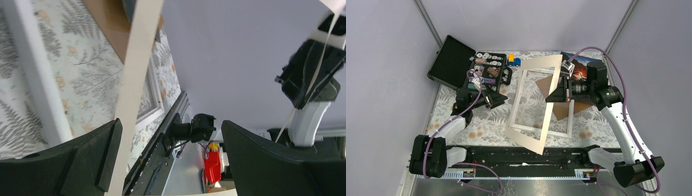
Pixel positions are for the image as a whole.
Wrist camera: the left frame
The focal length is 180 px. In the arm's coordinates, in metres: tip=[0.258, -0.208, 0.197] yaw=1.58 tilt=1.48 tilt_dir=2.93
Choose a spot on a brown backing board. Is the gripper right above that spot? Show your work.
Brown backing board: at (110, 28)
Going straight down, the gripper lands at: (30, 140)
Gap right in the image ≈ 0.073 m
Gap up in the image ≈ 0.267 m
Image right, in the arm's axes = (cos(yaw), sin(yaw)) = (cos(1.58), sin(1.58)) = (-0.009, 1.000)
Image up, in the arm's axes = (-sin(yaw), cos(yaw)) = (-1.000, -0.009)
Move = gap right × image right + gap up × image up = 0.073 × (-0.009, 1.000) + 0.267 × (-1.000, -0.009) = (-0.268, 0.071) m
Goal = tip + move = (0.258, -0.208) + (-0.268, 0.071) = (-0.010, -0.137) m
Distance to move = √((-0.268)² + 0.071²) = 0.277 m
Lined up (within 0.02 m)? 0.277 ≥ 0.02, so no
